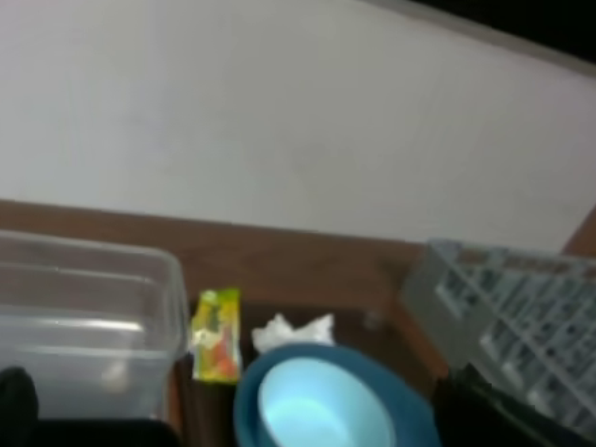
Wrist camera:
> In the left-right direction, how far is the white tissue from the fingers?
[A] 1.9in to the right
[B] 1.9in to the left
A
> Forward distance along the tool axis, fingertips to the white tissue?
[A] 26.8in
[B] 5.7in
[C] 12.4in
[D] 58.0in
C
